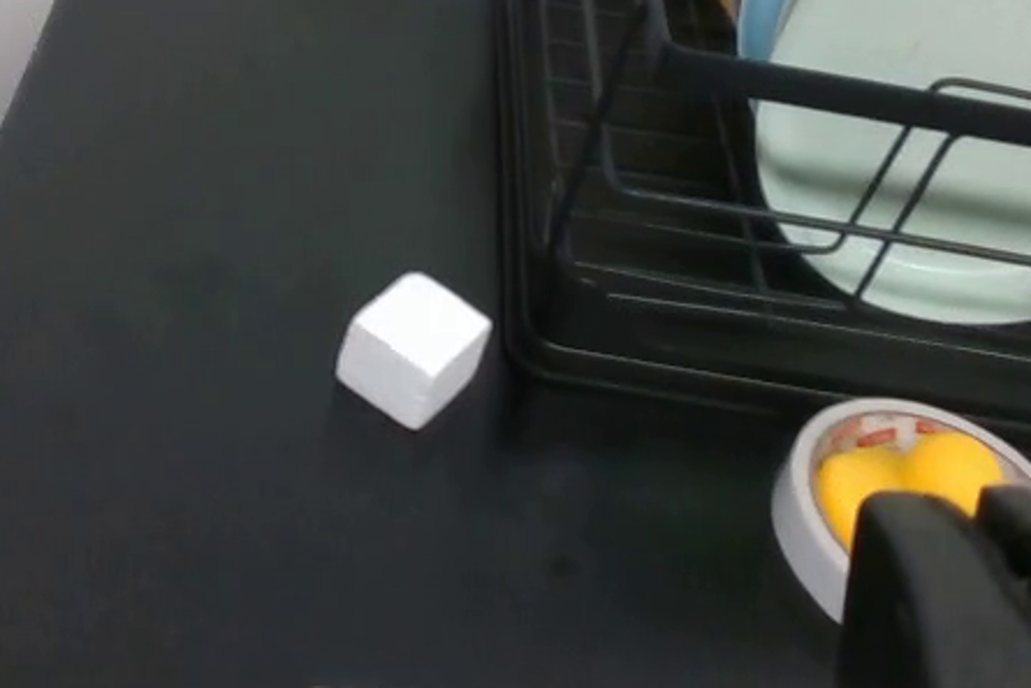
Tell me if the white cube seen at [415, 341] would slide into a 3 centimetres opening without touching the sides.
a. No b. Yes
a

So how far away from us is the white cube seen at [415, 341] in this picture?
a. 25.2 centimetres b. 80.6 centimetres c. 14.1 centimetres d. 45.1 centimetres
d

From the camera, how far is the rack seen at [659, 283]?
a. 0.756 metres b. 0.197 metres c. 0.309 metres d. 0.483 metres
d

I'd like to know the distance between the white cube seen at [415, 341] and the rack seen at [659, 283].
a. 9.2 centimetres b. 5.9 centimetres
a

